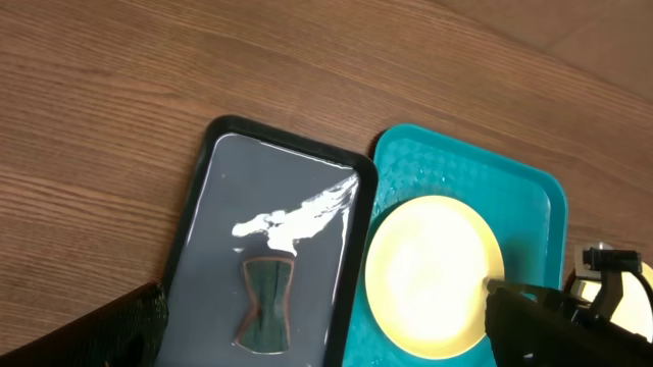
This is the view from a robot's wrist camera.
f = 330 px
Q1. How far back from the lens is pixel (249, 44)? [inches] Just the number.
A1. 15.3

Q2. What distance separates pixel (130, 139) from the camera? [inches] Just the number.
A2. 13.2

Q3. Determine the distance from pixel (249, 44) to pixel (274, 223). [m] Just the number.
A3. 0.212

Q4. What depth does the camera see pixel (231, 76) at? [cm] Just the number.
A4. 37.6

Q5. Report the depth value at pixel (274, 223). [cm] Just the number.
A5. 35.9

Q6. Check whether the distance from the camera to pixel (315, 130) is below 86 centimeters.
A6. yes

